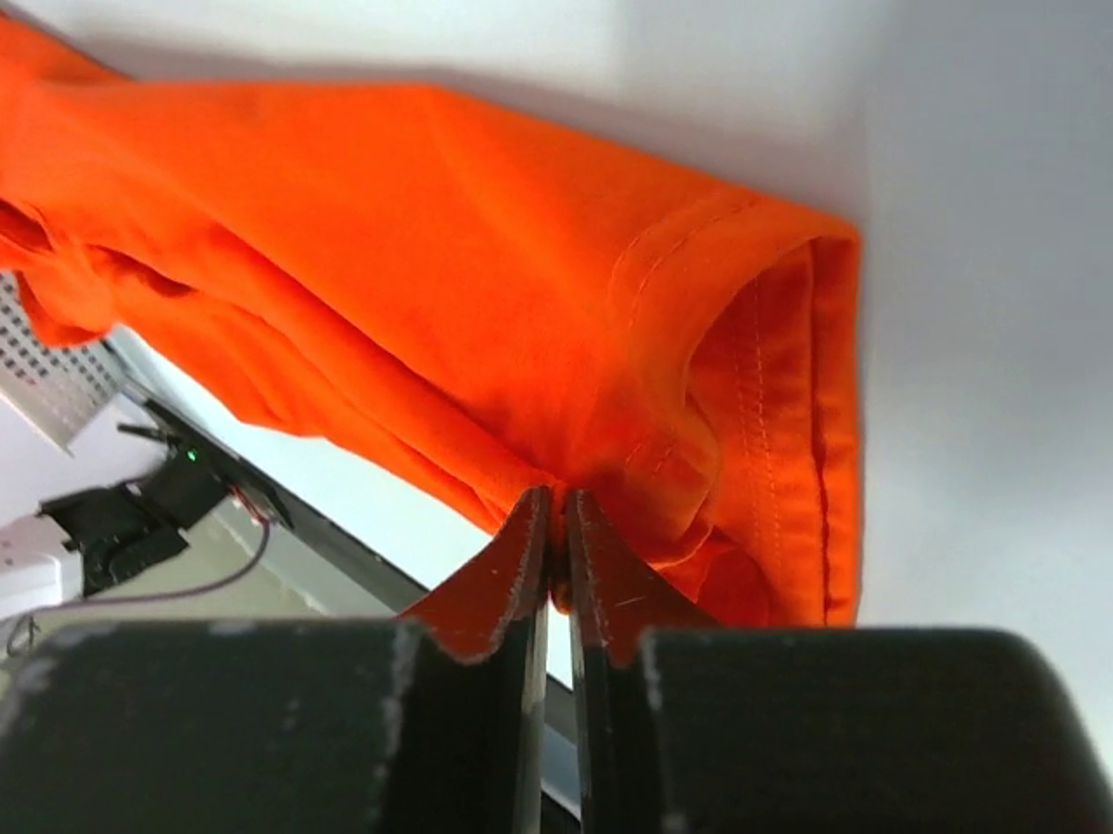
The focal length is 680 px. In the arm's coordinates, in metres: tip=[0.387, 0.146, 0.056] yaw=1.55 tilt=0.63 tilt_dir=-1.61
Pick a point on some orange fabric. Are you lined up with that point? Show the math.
Orange fabric: at (496, 299)
Spot straight below the gripper: (597, 454)
Gap right in the image: about -0.040 m
Gap up in the image: about 0.016 m
Image right, in the arm's axes = (cos(yaw), sin(yaw)) = (cos(1.55), sin(1.55)) = (0.021, 1.000)
Image up, in the arm's axes = (-sin(yaw), cos(yaw)) = (-1.000, 0.021)
Move = gap right * image right + gap up * image up = -0.040 * (0.021, 1.000) + 0.016 * (-1.000, 0.021) = (-0.017, -0.040) m
Target = tip + move = (0.387, 0.146) + (-0.017, -0.040) = (0.370, 0.106) m
Distance to move = sqrt((-0.017)^2 + (-0.040)^2) = 0.043 m
Lined up (within 0.02 m)? 0.043 >= 0.02, so no
